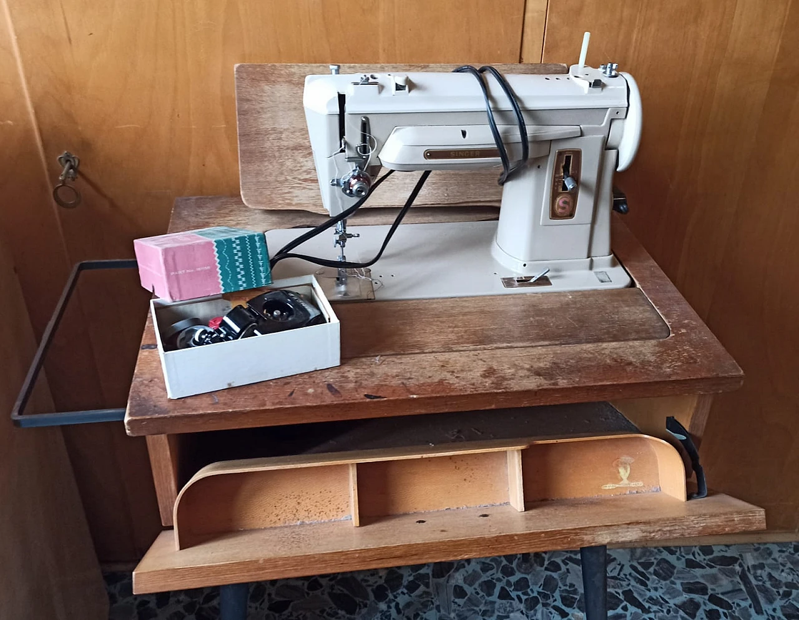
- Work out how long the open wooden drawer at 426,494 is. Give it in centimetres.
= 52.6
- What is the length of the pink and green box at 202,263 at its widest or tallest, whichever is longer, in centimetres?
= 11.2
